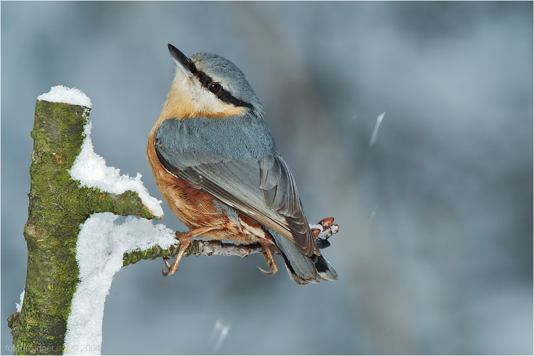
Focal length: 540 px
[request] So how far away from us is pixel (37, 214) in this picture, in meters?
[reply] 0.197 meters
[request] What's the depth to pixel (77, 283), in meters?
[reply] 0.203 meters
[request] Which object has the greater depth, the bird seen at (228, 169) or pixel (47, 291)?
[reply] the bird seen at (228, 169)
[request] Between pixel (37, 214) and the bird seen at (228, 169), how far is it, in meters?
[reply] 0.091 meters
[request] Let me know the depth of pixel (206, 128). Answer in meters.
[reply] 0.270 meters
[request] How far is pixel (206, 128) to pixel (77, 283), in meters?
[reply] 0.101 meters
